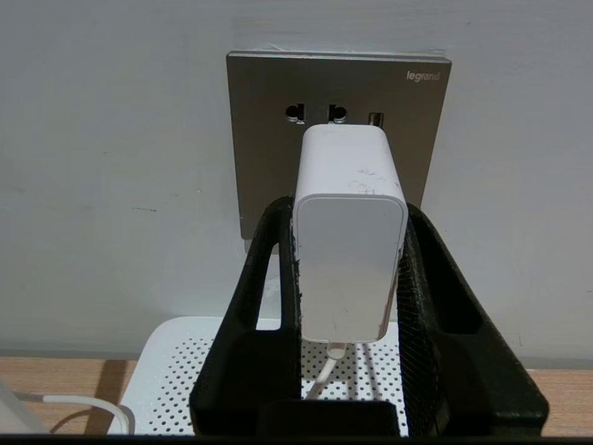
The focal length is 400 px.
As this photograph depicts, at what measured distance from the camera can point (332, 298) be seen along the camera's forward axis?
121mm

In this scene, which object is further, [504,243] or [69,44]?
[504,243]

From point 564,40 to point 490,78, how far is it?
29 millimetres

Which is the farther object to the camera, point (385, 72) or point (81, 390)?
point (81, 390)

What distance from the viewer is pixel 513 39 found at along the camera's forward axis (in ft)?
0.496

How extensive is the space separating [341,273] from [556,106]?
0.126m

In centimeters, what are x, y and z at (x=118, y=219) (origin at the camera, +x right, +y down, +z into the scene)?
(-9.0, -0.2, 20.6)

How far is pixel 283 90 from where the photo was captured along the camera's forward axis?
157 millimetres

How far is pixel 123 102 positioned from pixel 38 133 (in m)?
0.044

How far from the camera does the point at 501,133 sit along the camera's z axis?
0.172 metres

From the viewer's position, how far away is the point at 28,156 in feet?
0.619

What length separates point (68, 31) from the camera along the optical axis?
0.516ft

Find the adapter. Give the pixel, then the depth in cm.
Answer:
[348, 247], 10.9 cm

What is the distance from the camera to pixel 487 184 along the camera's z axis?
7.32 inches

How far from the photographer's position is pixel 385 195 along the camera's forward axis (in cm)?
9.9

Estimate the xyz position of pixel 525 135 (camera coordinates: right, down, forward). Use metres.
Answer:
(0.100, -0.038, 0.172)

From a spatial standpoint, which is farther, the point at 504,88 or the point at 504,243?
the point at 504,243

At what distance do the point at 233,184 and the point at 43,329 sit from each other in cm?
17.0
